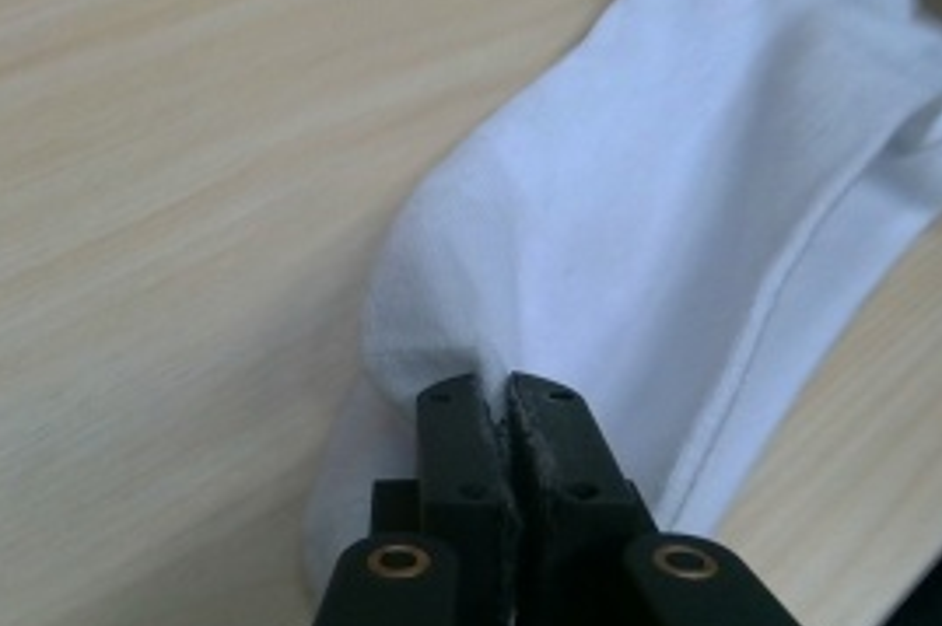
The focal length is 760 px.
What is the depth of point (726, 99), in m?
0.19
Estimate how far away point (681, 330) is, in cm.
16.2
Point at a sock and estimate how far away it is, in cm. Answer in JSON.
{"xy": [663, 236], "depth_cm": 17.1}
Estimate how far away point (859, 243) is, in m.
0.18
